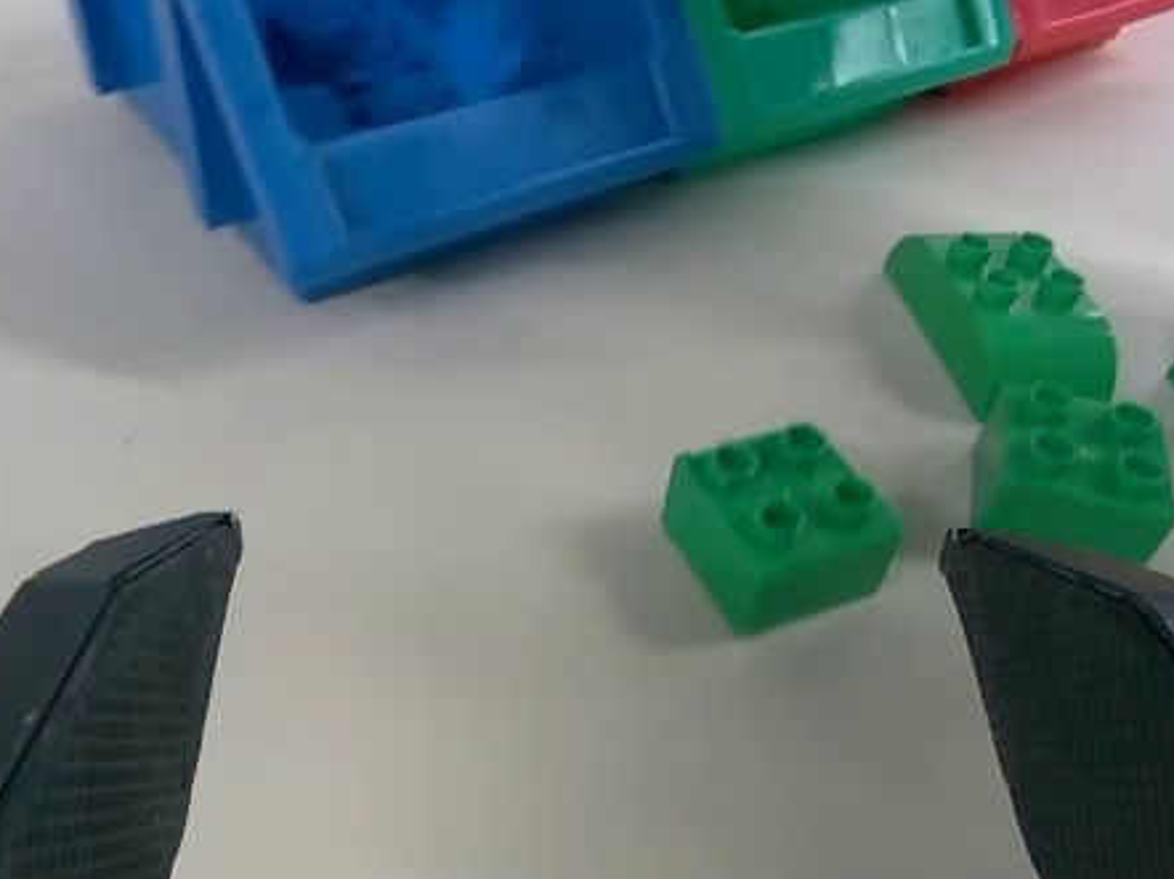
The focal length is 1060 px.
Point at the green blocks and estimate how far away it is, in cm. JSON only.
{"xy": [782, 529], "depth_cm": 18.8}
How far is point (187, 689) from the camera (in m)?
0.09
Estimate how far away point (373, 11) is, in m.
0.34
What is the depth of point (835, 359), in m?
0.26
